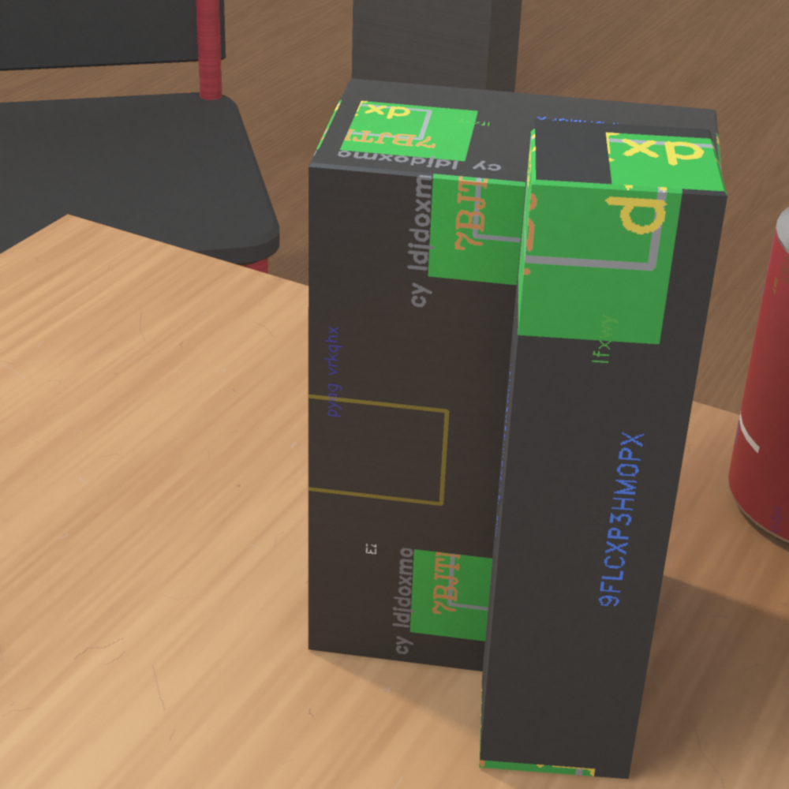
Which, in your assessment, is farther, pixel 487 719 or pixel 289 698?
pixel 289 698

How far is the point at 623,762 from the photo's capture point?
42.0cm

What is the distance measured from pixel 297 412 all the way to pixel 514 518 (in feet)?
0.700

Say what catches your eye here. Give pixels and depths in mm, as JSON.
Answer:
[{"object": "box", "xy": [594, 435], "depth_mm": 361}]

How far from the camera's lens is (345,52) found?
129.94 inches

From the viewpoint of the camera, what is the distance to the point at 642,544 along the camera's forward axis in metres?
0.378

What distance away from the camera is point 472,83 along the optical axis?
280.2 centimetres

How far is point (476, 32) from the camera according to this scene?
108.18 inches

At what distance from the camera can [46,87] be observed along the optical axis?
10.086ft

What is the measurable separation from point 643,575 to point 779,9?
3520 millimetres

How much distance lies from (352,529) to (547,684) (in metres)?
0.073

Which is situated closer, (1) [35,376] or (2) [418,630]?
(2) [418,630]

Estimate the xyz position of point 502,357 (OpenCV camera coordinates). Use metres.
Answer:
(0.029, -0.010, 0.397)

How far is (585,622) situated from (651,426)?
0.064 metres

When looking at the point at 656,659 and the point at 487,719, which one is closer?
the point at 487,719

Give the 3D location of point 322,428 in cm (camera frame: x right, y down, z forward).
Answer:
(-2.0, 1.0, 41.8)

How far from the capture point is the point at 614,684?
1.327ft

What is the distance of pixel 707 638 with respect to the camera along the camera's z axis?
18.73 inches
